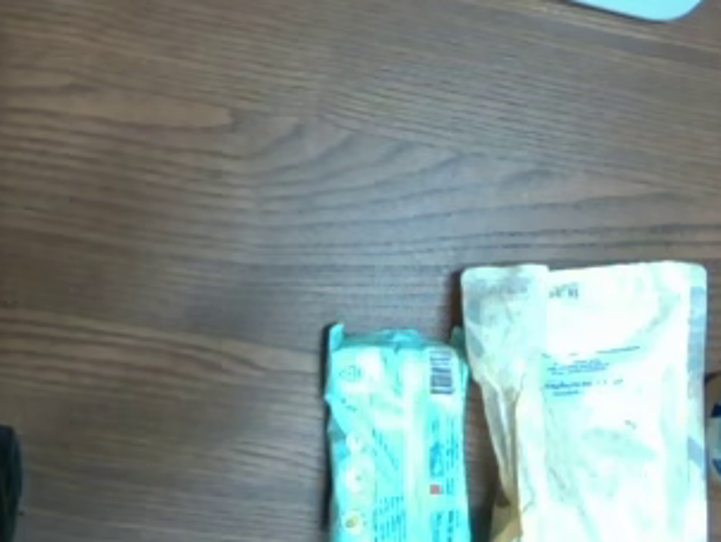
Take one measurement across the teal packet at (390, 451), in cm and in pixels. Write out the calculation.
Actual size ≈ 6.7 cm
Edge pixels: (331, 452), (462, 450)
Apparent size = √((462 - 331)² + (452 - 450)²) = 131 px
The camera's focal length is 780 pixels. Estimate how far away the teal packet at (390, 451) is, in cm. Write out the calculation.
Depth = focal length × actual size / apparent size = 780 × 6.7 / 131 = 39.9 cm
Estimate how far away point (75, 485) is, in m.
0.39
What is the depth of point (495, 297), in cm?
41.4
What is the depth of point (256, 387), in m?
0.41
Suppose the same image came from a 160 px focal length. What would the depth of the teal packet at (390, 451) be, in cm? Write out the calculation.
Depth = focal length × actual size / apparent size = 160 × 6.7 / 131 = 8.2 cm
